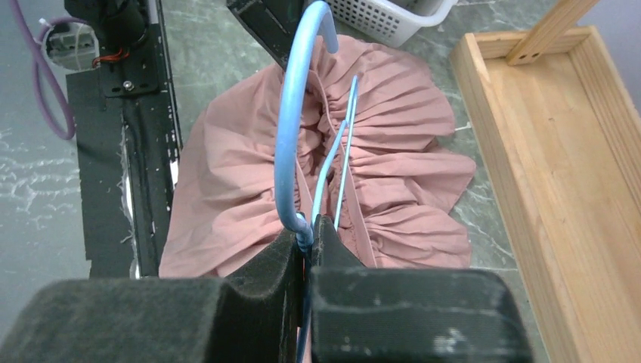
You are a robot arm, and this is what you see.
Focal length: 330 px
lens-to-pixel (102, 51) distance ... 45 cm
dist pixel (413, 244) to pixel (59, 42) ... 54 cm
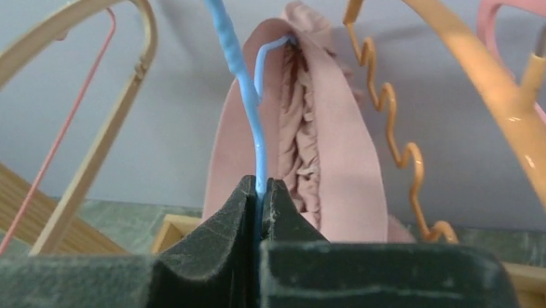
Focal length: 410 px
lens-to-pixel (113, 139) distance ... 36 cm
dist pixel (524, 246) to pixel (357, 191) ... 50 cm
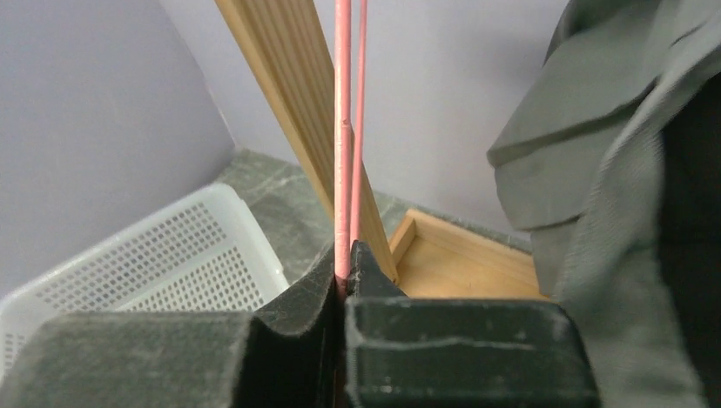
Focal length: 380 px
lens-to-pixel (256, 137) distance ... 73 cm
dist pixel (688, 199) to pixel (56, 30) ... 64 cm
